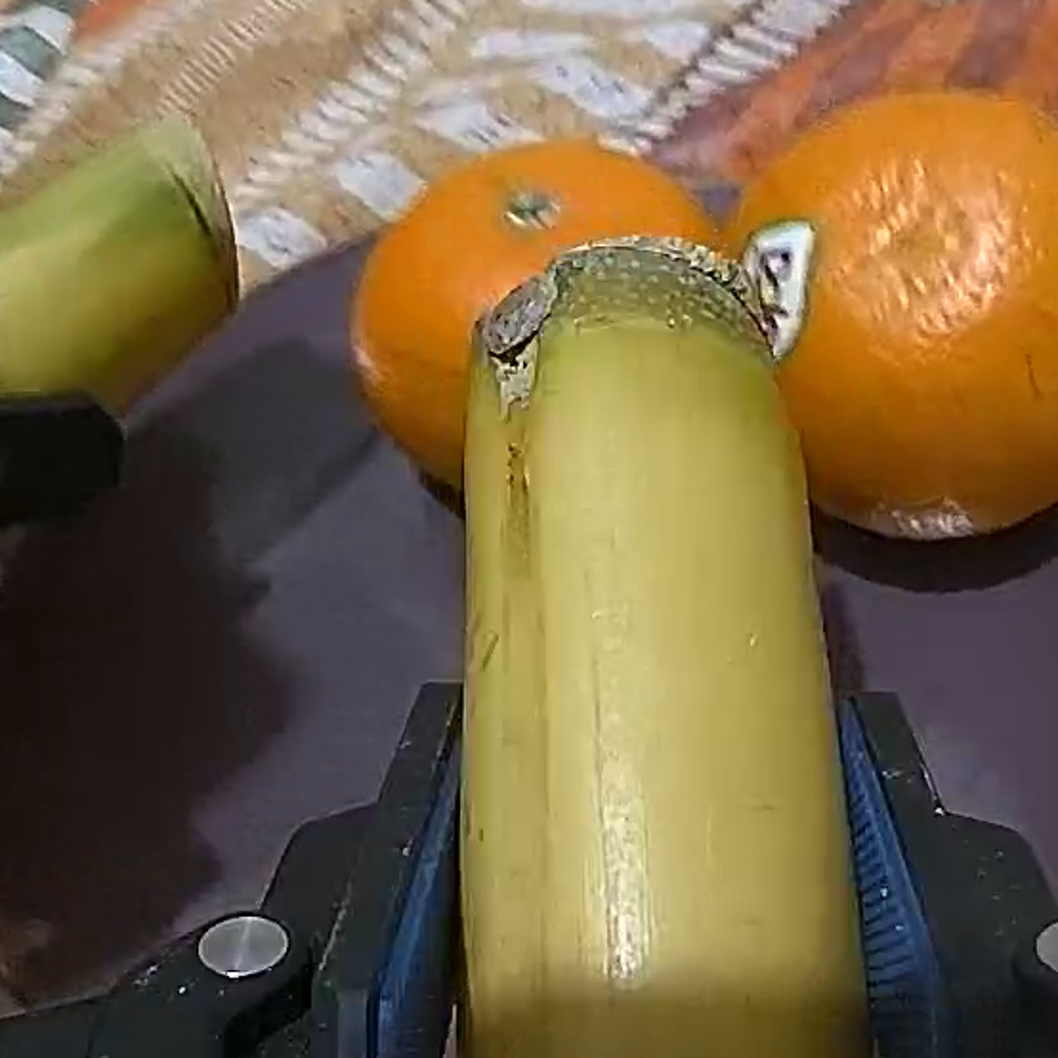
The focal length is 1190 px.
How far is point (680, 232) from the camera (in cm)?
18.4
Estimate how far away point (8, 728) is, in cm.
18.5
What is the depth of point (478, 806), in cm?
9.5
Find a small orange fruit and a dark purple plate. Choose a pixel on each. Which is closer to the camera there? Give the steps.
Small orange fruit: pixel (952, 266), depth ~ 15.1 cm
Dark purple plate: pixel (199, 671), depth ~ 18.6 cm
Compare the depths: 15.1 < 18.6
Closer: small orange fruit
